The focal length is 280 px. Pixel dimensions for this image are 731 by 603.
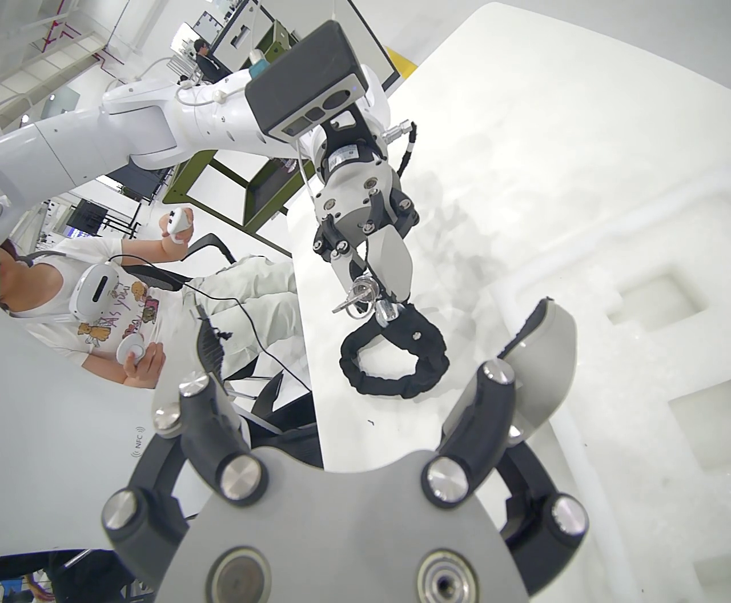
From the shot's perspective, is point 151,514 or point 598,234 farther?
point 598,234

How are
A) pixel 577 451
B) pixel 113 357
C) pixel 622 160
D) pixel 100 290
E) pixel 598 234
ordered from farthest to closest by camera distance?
pixel 113 357 > pixel 100 290 > pixel 622 160 > pixel 598 234 > pixel 577 451

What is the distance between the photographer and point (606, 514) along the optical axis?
164 millimetres

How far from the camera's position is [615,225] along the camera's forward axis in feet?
0.686

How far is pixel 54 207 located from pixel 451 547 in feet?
22.381

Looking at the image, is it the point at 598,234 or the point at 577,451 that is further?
the point at 598,234

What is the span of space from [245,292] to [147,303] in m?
0.324

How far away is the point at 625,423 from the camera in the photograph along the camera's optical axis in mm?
176

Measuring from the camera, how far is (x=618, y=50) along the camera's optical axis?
0.899 ft

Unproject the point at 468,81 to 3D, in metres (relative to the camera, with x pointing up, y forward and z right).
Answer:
(0.338, 0.417, 0.183)

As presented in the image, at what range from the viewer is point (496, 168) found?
1.129 feet

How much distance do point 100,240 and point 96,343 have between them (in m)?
0.345

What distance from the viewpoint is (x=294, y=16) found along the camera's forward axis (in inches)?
49.91

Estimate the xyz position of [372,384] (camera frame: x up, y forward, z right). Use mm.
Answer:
(-121, 354, 21)

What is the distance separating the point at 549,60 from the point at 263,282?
790 mm

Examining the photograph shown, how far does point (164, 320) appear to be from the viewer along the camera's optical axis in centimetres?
86.1

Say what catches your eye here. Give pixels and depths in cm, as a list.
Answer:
- key [355, 296]: 18.4 cm

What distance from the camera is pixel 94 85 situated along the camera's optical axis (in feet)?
15.252
